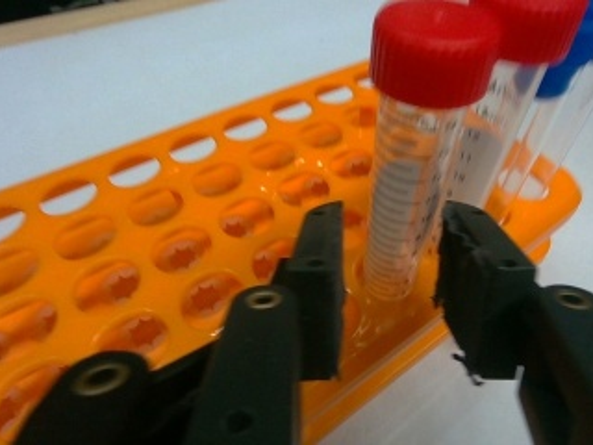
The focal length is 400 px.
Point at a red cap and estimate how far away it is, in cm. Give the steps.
Pixel: (436, 38)
Opposite edges: (371, 50), (495, 58)
Size in the image = √((495 − 371)² + (58 − 50)²) = 124 px
Real size ≈ 1.9 cm
Depth = focal length × real size / size in the image = 400 × 1.9 / 124 = 6.1 cm
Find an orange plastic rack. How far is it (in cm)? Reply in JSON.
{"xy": [117, 247], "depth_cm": 12.5}
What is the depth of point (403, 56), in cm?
6.1
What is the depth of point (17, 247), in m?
0.124
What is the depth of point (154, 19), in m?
0.335
